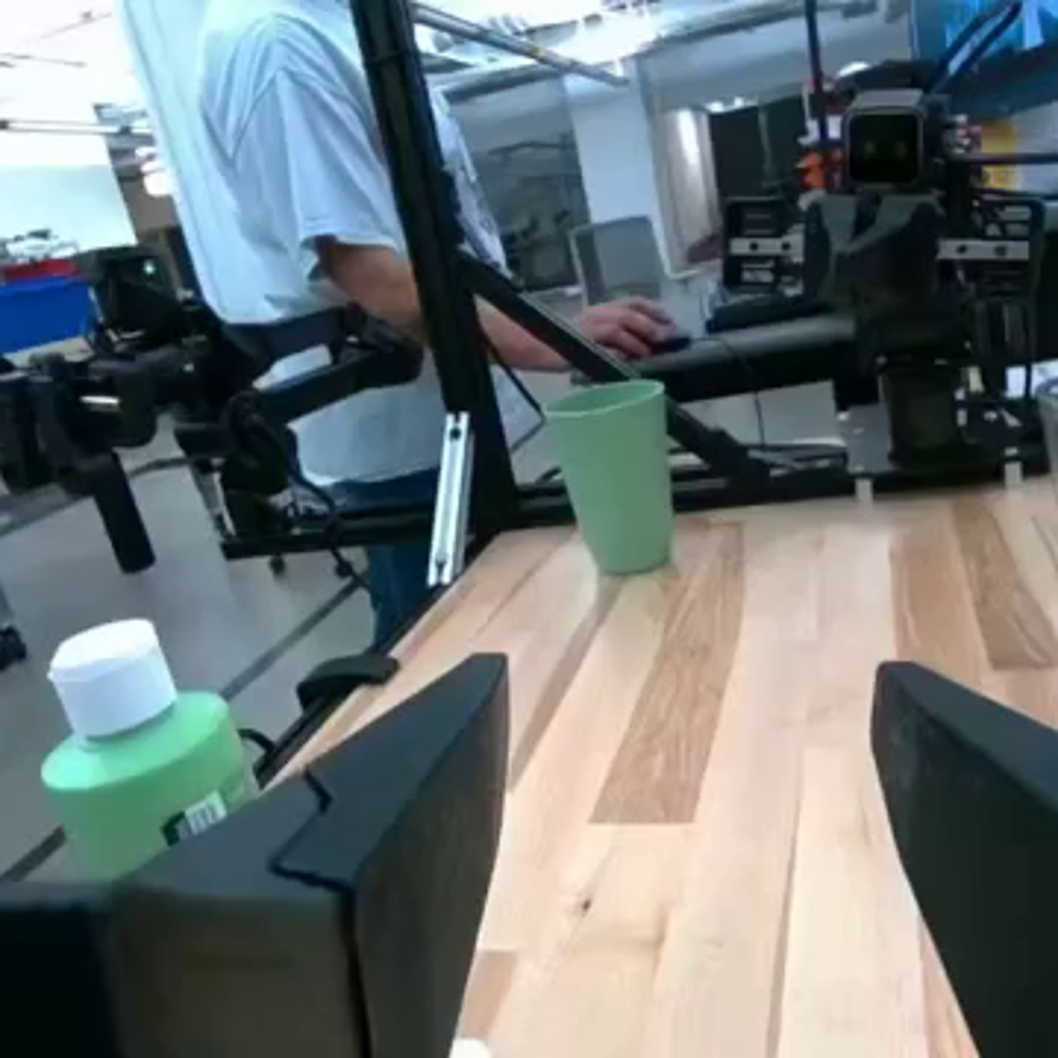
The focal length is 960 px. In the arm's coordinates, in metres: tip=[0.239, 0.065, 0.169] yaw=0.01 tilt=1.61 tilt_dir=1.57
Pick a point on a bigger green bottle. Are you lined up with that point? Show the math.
Bigger green bottle: at (145, 774)
Going straight down, the gripper lands: below the picture
Offset right in the picture ≈ -0.144 m
Offset up in the picture ≈ 0.116 m
Picture right, in the arm's axes = (cos(yaw), sin(yaw)) = (cos(0.01), sin(0.01)) = (1.000, 0.010)
Picture up, in the arm's axes = (-sin(yaw), cos(yaw)) = (-0.010, 1.000)
Move = offset right × picture right + offset up × picture up = -0.144 × (1.000, 0.010) + 0.116 × (-0.010, 1.000) = (-0.145, 0.115) m
Target = tip + move = (0.239, 0.065) + (-0.145, 0.115) = (0.094, 0.180) m
Length of the move = √((-0.145)² + 0.115²) = 0.185 m
Lined up (within 0.02 m)? 0.185 ≥ 0.02, so no
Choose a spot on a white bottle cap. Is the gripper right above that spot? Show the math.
White bottle cap: at (113, 677)
Going straight down, the gripper lands: below the picture
Offset right in the picture ≈ -0.148 m
Offset up in the picture ≈ 0.124 m
Picture right, in the arm's axes = (cos(yaw), sin(yaw)) = (cos(0.01), sin(0.01)) = (1.000, 0.010)
Picture up, in the arm's axes = (-sin(yaw), cos(yaw)) = (-0.010, 1.000)
Move = offset right × picture right + offset up × picture up = -0.148 × (1.000, 0.010) + 0.124 × (-0.010, 1.000) = (-0.149, 0.123) m
Target = tip + move = (0.239, 0.065) + (-0.149, 0.123) = (0.090, 0.188) m
Length of the move = √((-0.149)² + 0.123²) = 0.193 m
Lined up (within 0.02 m)? 0.193 ≥ 0.02, so no
